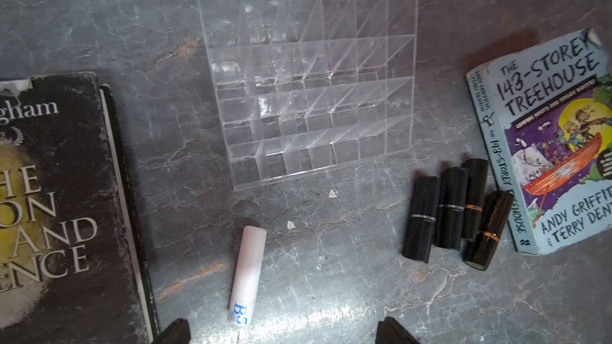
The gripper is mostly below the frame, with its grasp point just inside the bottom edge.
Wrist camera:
* **gap fingertips the light blue Treehouse book at <554, 138>:** 34.0 centimetres.
* **the dark Maugham book at <28, 208> approach depth from the fingertips:** 6.3 centimetres.
* **hand lateral shift for the white lipstick at <247, 276>:** Left 2.7 centimetres.
* **sideways and up-down end effector shift to the dark Maugham book at <28, 208>:** Left 15.8 centimetres, then up 1.9 centimetres.
* **the white lipstick at <247, 276> depth estimate:** 17.4 centimetres.
